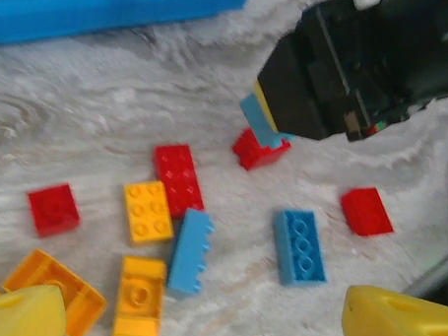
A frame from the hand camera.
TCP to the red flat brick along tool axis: 9 inches
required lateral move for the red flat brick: left
